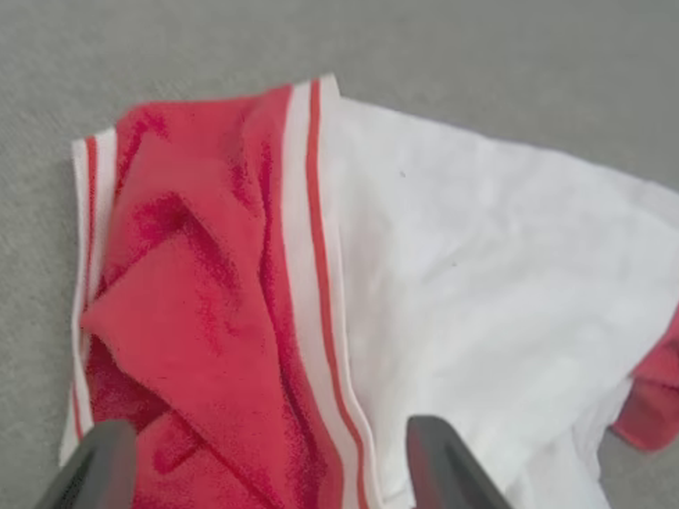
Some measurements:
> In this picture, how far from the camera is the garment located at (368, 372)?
Its depth is about 18.6 centimeters.
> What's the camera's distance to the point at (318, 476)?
18.5 centimeters, roughly.
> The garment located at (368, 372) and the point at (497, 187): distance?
My estimate is 7.6 centimeters.
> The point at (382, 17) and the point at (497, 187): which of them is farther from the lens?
Looks like the point at (382, 17).
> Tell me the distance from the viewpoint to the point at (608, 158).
Looks like 31.5 centimeters.
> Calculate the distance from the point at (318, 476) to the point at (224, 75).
Looks like 17.7 centimeters.
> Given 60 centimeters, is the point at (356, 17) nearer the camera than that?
Yes.
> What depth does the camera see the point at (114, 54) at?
28.8 centimeters or so.
